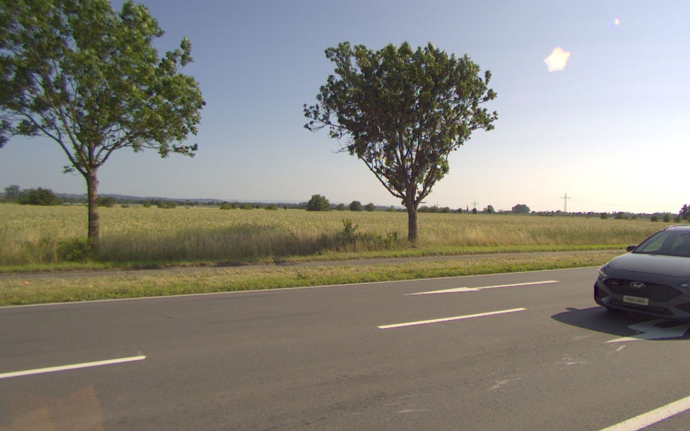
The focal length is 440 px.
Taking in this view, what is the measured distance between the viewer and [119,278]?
10.3 meters

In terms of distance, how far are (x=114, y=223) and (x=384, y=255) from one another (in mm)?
13441

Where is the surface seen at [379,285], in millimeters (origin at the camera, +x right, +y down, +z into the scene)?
(766, 1487, 9634)

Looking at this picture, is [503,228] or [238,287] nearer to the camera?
[238,287]

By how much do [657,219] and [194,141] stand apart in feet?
149

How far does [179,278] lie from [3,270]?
661 cm

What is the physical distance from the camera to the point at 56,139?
51.4 ft

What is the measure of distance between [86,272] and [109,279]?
1702mm

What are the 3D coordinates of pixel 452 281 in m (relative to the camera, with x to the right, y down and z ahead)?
(2.54, 1.51, 10.25)

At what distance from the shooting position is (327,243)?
20408mm

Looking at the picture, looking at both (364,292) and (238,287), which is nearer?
(364,292)

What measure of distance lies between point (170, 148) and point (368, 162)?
9.35 metres

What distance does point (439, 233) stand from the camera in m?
26.7

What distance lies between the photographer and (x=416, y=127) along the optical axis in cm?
1957

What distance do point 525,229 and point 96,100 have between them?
992 inches

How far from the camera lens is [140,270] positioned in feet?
40.5

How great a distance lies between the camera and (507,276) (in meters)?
11.4

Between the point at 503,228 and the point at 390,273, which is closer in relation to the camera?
the point at 390,273

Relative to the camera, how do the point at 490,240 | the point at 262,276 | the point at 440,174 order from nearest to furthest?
the point at 262,276 → the point at 440,174 → the point at 490,240

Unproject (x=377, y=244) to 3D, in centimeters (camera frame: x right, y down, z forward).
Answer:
(161, 136, 2140)

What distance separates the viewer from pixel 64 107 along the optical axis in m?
15.4

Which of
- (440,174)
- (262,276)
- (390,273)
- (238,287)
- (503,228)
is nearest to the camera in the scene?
(238,287)

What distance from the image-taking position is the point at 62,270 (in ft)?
43.6
